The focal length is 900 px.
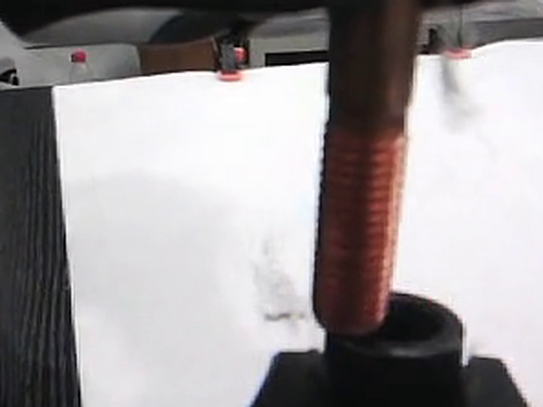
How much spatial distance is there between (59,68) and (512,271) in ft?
7.195

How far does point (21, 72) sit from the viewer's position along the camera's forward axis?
2.477 m

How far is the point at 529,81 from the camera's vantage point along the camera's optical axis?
0.686 m

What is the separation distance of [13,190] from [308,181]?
0.170 m

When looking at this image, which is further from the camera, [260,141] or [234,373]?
[260,141]

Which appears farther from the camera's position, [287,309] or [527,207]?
[527,207]

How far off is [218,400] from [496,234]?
7.57 inches

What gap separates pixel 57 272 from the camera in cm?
47.0

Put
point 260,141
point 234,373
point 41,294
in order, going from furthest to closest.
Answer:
point 260,141 → point 41,294 → point 234,373

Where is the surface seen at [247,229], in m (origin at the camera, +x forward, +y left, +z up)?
(0.501, 0.013, -0.014)

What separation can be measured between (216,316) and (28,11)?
12.68 inches

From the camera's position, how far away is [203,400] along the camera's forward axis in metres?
0.380

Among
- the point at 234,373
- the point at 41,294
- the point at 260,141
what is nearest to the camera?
the point at 234,373

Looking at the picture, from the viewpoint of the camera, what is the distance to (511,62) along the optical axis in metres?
0.724

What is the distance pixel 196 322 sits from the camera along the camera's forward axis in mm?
429

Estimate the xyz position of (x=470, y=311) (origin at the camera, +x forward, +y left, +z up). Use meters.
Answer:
(0.426, -0.096, -0.052)

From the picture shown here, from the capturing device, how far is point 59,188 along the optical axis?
551mm

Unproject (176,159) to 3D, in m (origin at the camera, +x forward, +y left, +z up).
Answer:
(0.581, 0.059, 0.028)

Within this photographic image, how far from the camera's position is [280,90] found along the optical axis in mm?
680

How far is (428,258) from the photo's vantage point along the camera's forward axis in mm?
468

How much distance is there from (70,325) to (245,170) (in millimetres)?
170

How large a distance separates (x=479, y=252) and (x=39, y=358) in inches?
8.77
